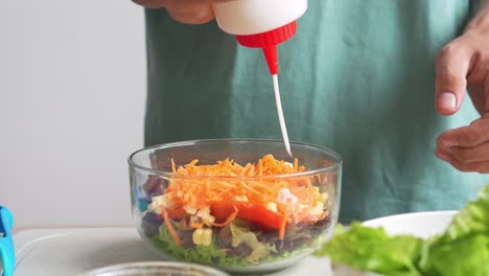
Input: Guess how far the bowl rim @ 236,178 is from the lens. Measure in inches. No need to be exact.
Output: 36 inches
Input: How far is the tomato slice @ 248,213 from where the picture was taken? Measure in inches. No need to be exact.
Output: 36 inches
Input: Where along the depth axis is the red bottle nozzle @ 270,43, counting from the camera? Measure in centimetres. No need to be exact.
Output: 98 centimetres
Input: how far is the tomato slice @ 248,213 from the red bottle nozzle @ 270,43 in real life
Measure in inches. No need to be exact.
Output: 7 inches
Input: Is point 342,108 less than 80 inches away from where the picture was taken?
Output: yes
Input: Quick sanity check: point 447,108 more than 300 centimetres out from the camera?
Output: no
